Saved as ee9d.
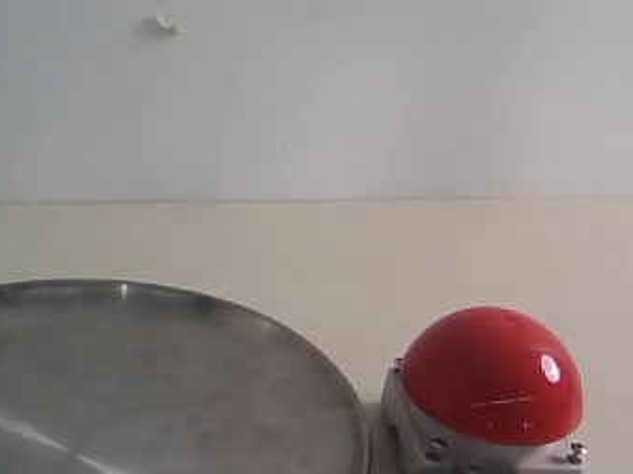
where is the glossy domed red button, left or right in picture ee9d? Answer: Right.
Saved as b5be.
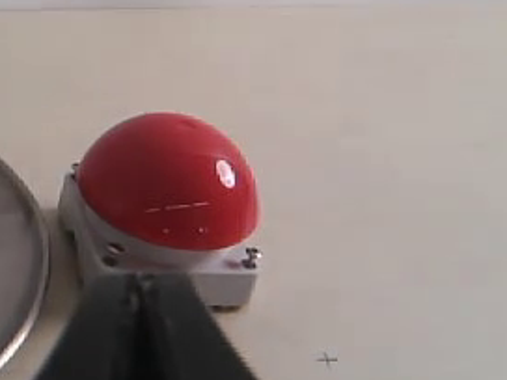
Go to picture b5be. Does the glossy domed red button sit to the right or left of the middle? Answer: Left.
